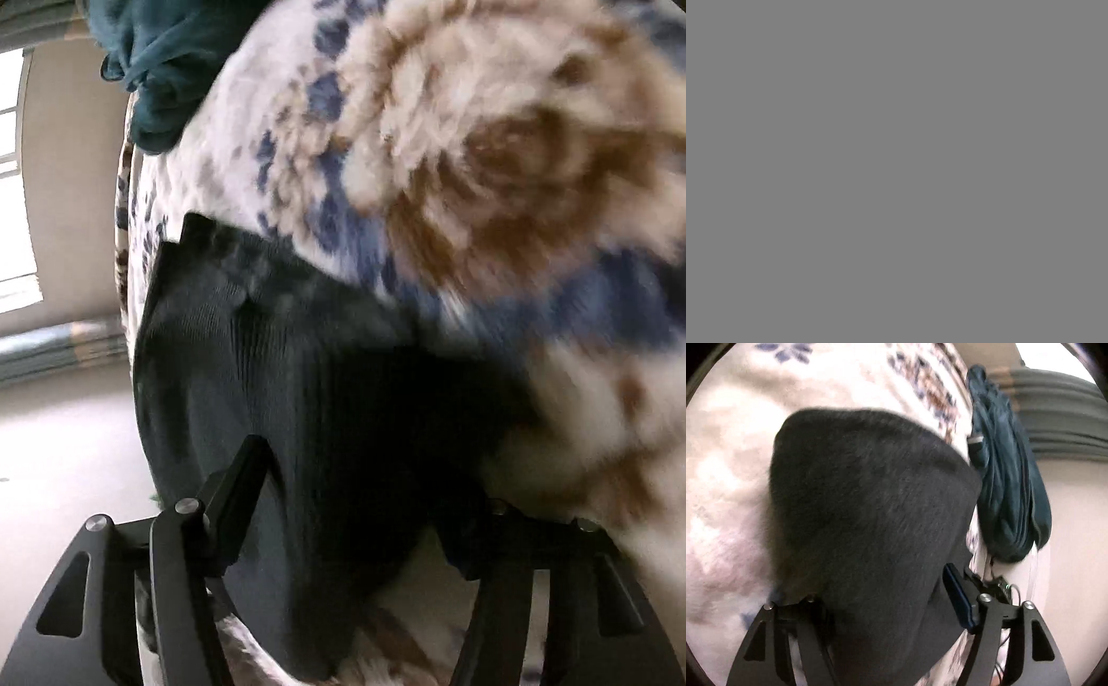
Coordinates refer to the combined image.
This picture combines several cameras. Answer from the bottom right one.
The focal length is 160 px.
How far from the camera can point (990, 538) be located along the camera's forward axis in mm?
444

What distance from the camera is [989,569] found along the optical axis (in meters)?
0.632

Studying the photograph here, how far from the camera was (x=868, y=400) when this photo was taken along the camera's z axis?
0.105 meters

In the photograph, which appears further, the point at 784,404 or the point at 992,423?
the point at 992,423

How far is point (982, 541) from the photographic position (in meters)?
0.479

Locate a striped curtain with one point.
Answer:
[1060, 412]

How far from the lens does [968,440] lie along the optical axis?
1.080ft

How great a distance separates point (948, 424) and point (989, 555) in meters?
0.591

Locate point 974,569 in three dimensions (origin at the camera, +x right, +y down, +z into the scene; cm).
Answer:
(23.6, 14.7, 43.5)

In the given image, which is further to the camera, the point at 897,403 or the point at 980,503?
the point at 980,503

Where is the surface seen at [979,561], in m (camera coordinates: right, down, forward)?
(0.279, 0.137, 0.481)

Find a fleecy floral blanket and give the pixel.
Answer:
(725, 475)

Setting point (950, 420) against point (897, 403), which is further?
point (950, 420)

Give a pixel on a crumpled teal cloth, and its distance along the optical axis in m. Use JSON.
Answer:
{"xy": [1010, 490], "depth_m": 0.369}

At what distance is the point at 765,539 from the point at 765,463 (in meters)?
0.038

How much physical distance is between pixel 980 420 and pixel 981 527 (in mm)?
338

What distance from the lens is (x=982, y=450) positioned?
13.15 inches

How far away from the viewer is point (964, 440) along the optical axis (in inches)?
12.39

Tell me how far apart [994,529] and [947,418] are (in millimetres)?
333

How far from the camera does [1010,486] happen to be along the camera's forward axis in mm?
370
